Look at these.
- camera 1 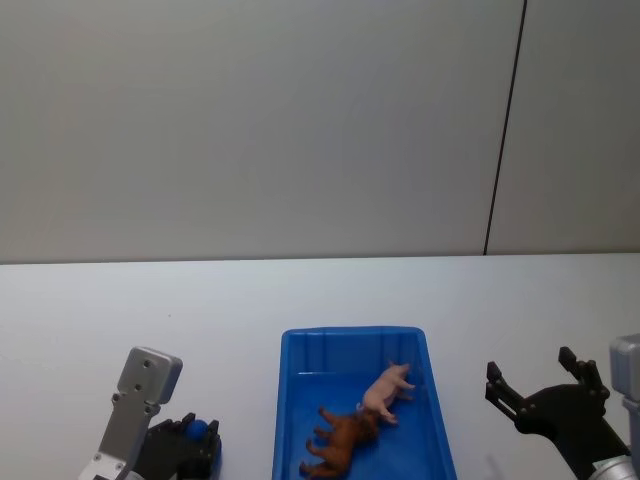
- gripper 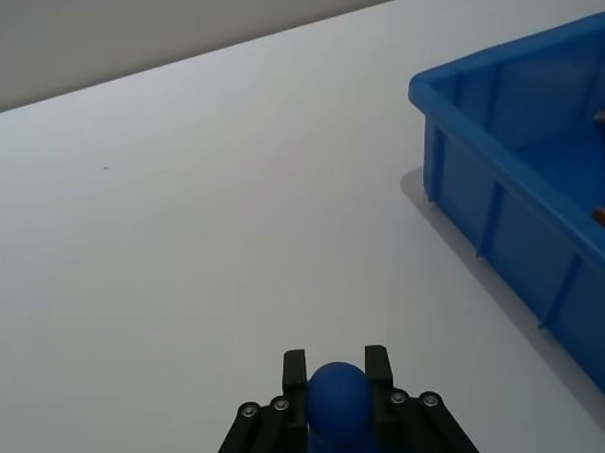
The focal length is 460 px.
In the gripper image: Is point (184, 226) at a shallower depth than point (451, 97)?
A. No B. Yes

A

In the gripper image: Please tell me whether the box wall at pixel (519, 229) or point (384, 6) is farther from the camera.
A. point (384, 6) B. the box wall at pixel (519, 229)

A

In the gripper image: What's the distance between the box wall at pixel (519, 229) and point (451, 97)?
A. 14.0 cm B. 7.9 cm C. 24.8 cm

B

